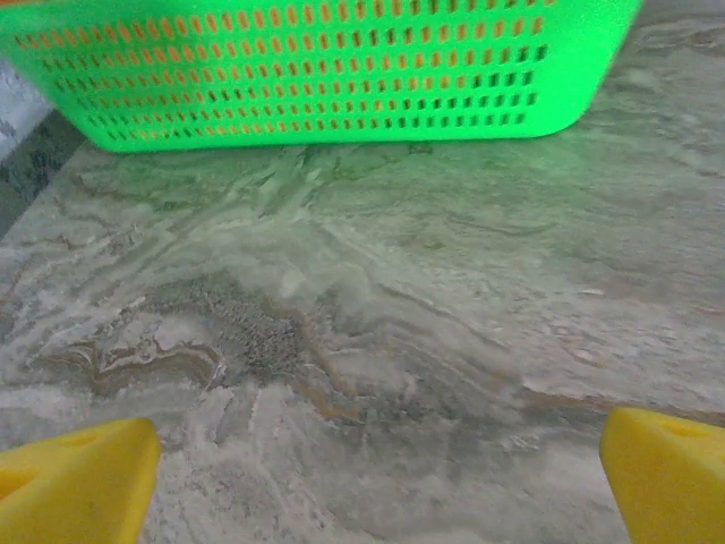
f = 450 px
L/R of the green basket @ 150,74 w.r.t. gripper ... left
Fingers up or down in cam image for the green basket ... up
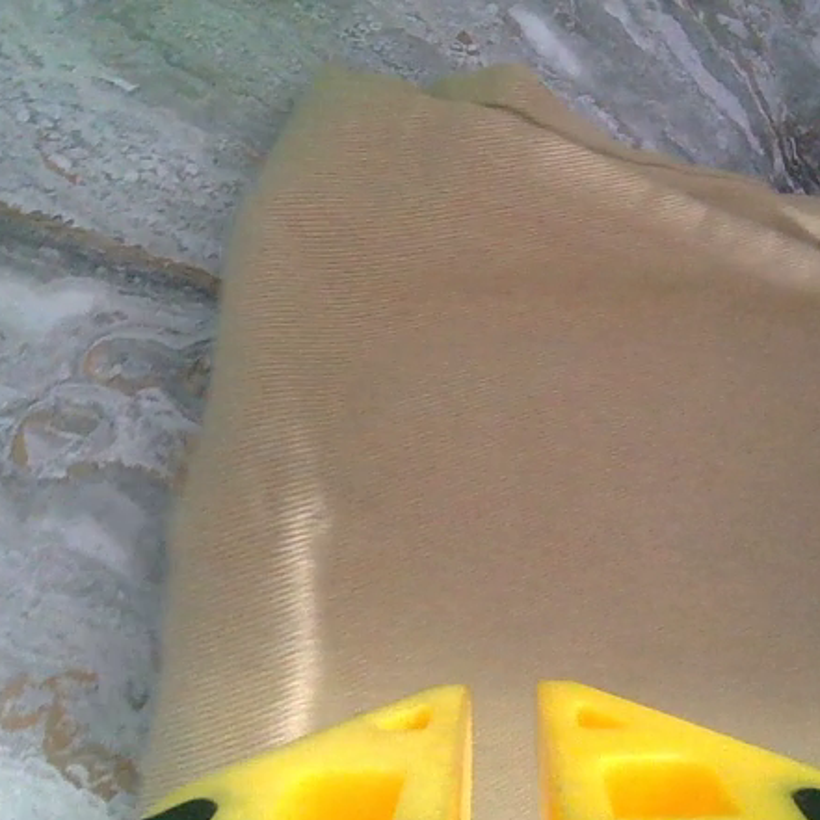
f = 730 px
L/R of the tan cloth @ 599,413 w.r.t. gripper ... right
